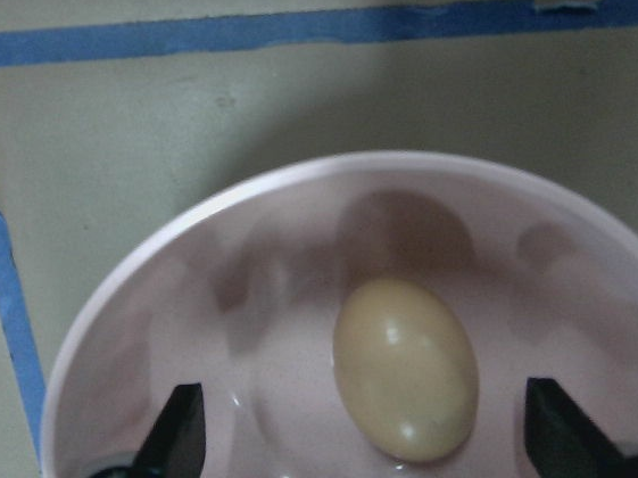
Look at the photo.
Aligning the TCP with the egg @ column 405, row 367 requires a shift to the right.
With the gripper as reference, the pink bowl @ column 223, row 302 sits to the left.
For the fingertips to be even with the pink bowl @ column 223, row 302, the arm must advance 0.7 cm.
